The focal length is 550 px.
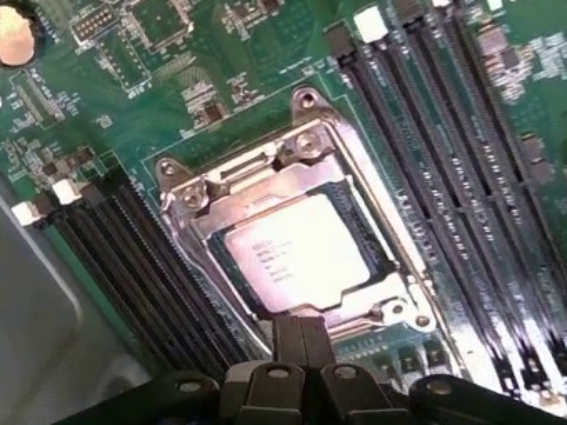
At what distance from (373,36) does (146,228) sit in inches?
4.23

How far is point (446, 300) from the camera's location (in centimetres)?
20.1

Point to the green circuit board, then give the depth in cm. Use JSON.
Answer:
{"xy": [228, 50], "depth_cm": 17.0}

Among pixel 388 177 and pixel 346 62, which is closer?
pixel 346 62

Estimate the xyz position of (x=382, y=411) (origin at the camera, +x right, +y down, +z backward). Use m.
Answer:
(0.017, 0.033, -0.094)

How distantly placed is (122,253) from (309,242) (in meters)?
0.074

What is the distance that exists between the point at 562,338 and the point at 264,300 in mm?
107

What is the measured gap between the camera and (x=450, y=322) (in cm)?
20.6

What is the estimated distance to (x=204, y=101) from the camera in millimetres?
179

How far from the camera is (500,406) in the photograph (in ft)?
0.323

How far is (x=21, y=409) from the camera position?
0.587 ft

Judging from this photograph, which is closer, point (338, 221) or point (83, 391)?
point (338, 221)

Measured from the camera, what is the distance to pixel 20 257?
0.201 m

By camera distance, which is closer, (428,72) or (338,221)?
(428,72)

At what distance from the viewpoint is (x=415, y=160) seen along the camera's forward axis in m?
0.177

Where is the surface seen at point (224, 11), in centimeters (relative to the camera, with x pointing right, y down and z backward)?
(-1.8, -6.3, -16.5)

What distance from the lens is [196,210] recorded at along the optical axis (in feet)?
0.630

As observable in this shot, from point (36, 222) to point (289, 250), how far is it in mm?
92
